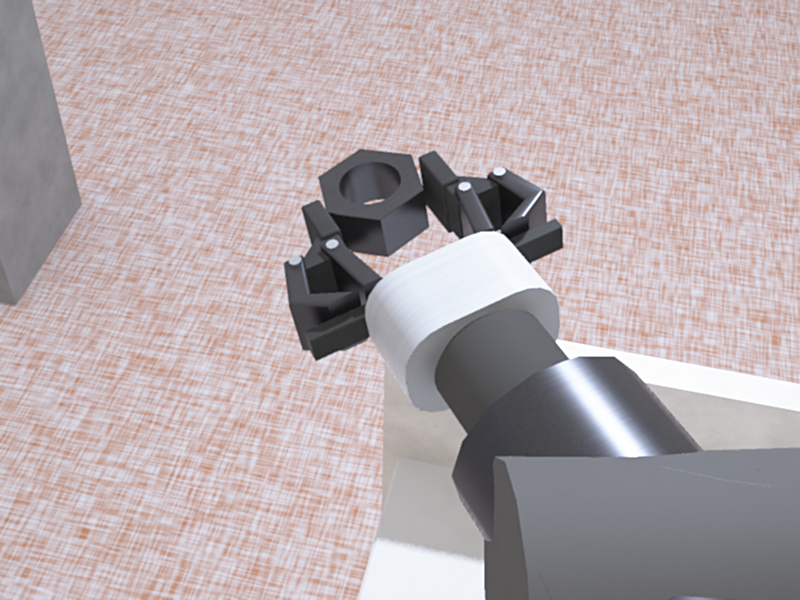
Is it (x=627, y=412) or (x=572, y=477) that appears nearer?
(x=572, y=477)

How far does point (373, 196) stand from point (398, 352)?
10.4 cm

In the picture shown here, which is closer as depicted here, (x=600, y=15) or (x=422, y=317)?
(x=422, y=317)

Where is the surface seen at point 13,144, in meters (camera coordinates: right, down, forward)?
(-0.555, -0.223, 1.581)

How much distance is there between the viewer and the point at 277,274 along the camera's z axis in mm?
1739

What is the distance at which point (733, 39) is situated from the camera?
2232mm

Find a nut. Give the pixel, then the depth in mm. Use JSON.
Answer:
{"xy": [381, 218], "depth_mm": 416}

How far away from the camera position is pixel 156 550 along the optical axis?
1.395 metres

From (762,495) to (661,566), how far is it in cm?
3.6

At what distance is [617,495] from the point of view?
0.920 ft

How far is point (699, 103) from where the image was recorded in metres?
2.079

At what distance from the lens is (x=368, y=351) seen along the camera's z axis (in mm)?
1633

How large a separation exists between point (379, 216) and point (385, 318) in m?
0.057

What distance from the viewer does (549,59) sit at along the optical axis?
216.7 centimetres

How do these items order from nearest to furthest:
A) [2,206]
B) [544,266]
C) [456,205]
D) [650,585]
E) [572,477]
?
[650,585], [572,477], [456,205], [2,206], [544,266]

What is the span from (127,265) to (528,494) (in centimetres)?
154.0

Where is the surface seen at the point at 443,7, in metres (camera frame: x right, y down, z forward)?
(0.090, -0.608, 2.289)

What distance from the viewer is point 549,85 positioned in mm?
2107
